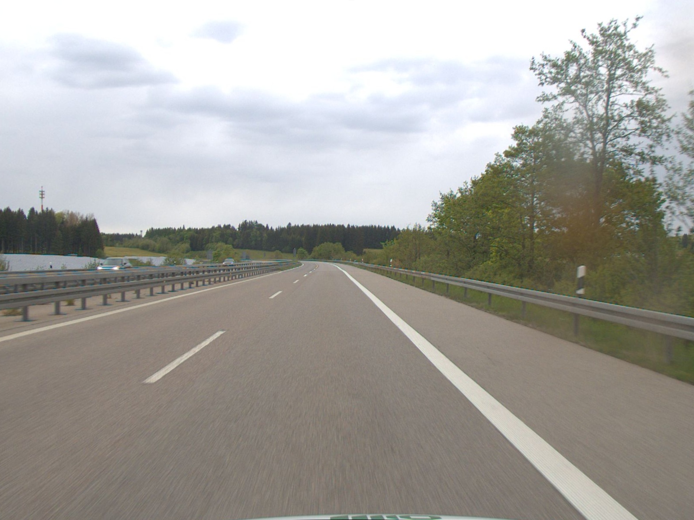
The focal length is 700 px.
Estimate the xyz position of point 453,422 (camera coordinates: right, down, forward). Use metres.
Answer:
(1.01, 1.47, 6.66)

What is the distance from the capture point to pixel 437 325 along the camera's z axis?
53.5 feet

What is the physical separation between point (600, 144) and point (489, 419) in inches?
1140

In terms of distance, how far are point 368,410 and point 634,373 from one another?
15.1ft

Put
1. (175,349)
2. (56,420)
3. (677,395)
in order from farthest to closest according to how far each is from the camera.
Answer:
(175,349) > (677,395) > (56,420)

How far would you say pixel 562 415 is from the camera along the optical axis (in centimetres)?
699

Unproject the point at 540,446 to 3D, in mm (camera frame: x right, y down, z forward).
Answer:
(1608, 1476, 5824)

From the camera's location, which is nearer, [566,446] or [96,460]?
[96,460]

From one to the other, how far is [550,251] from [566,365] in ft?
102

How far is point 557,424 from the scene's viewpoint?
6627mm

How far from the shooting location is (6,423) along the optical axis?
6407mm

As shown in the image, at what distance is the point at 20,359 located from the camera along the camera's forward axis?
10.4 metres

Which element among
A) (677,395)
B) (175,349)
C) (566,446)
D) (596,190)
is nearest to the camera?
(566,446)

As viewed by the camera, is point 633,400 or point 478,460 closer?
point 478,460

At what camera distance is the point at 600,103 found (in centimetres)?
3288

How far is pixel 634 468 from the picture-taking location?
205 inches

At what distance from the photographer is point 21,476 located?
4.88 m

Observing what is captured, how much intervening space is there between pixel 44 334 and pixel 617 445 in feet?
36.9

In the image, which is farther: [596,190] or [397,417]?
[596,190]

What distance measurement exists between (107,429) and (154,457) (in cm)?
101

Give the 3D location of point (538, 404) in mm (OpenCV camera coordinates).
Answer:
(2038, 1478, 7476)

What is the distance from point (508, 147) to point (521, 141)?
1347 mm

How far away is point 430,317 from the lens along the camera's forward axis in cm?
1850
